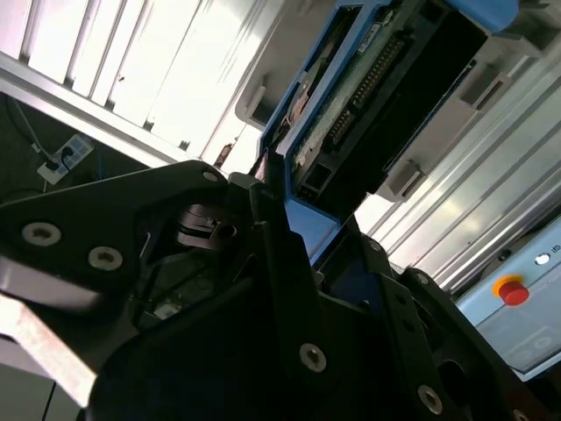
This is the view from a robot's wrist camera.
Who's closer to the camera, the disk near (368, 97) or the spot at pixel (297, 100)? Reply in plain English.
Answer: When the disk near (368, 97) and the spot at pixel (297, 100) are compared by distance to the camera, the closer is the disk near (368, 97).
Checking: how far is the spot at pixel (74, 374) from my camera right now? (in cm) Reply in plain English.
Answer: The range from the camera to the spot at pixel (74, 374) is 6.2 cm.
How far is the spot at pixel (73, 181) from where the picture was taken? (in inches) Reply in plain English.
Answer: The spot at pixel (73, 181) sits 49.8 in from the camera.
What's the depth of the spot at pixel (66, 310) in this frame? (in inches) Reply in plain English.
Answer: The spot at pixel (66, 310) is at a depth of 2.6 in.
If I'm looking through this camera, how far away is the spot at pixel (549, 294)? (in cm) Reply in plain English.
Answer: The estimated depth of the spot at pixel (549, 294) from the camera is 43.7 cm.
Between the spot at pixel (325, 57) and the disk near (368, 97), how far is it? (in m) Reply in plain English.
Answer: The direct distance between the disk near (368, 97) and the spot at pixel (325, 57) works out to 0.078 m.
